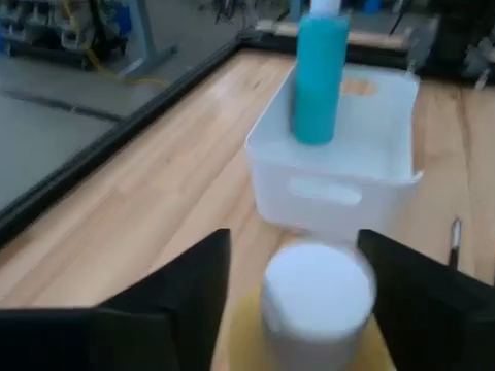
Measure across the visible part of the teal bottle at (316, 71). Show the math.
True span: about 4.7 cm
Opposite edges: (296, 70), (342, 74)
Span in pixels = sqrt((342 - 296)^2 + (74 - 70)^2) = 46 px
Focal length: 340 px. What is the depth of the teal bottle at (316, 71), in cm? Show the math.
Distance from the camera = focal length * true span / span in pixels = 340 * 4.7 / 46 = 34.7 cm
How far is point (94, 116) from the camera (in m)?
2.106
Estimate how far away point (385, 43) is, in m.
0.647
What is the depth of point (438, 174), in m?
0.367
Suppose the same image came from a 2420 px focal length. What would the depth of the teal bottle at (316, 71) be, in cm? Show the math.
Distance from the camera = focal length * true span / span in pixels = 2420 * 4.7 / 46 = 247.3 cm
